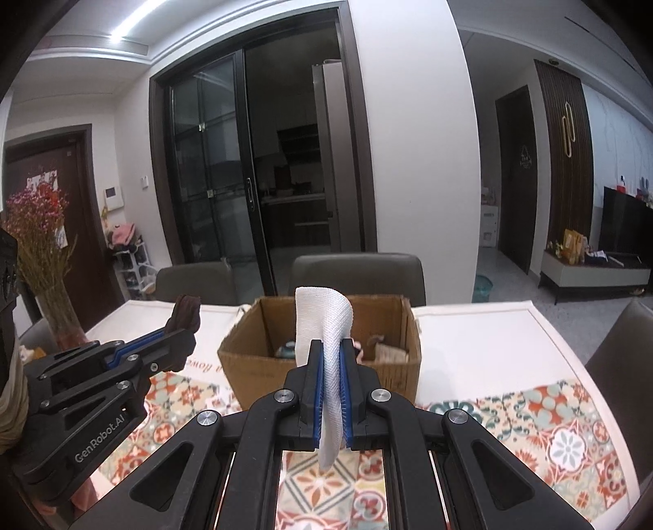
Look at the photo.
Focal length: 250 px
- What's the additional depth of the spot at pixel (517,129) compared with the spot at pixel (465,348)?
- 147.8 centimeters
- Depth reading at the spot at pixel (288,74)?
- 221.0 centimeters
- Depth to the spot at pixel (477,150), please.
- 102.0 centimeters
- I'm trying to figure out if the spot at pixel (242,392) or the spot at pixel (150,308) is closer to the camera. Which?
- the spot at pixel (242,392)
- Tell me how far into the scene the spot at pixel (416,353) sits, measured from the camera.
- 24.1 centimeters
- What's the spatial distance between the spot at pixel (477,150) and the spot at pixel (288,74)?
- 247.7 centimeters
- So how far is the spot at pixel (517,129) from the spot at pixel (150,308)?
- 358.2 centimeters
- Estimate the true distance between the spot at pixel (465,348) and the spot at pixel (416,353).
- 27.0 centimeters
